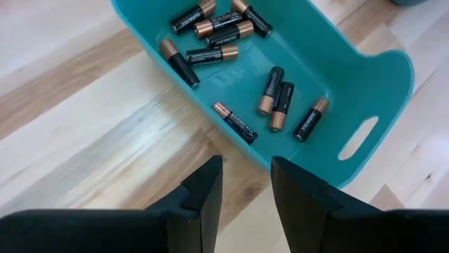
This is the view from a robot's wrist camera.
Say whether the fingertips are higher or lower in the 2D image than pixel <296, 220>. higher
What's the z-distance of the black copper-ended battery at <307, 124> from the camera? 21.9 centimeters
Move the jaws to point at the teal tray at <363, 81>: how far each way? 11.5 centimeters to the right and 2.6 centimeters up
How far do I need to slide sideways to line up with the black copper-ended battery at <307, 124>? 6.8 centimeters to the right
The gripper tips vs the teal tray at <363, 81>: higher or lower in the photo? lower
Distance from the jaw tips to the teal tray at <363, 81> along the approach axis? 11.3 centimeters
